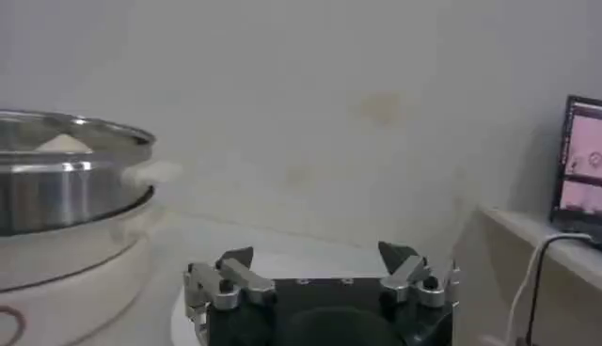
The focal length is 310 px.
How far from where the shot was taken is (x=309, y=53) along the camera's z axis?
2.095 ft

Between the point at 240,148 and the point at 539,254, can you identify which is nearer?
the point at 539,254

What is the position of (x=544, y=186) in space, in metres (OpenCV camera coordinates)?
(0.532, 0.020, 0.669)

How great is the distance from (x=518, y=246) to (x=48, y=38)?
44.31 inches

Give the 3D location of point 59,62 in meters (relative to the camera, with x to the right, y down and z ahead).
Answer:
(-0.535, -0.253, 0.665)

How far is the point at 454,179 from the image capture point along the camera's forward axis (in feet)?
2.221

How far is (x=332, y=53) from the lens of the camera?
2.087 feet

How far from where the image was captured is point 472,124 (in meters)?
0.649

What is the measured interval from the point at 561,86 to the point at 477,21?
22.2 centimetres

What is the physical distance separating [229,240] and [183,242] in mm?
90

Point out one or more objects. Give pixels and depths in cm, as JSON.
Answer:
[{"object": "lit screen", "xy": [580, 160], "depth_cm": 58.3}]

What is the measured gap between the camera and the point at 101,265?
13.33 inches

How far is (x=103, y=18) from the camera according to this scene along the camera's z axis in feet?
2.104

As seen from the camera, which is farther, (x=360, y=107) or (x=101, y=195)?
(x=360, y=107)

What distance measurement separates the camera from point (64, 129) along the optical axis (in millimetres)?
474

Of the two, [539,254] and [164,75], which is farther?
[164,75]

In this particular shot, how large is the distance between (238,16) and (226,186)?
0.365m

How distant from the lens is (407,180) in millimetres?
684
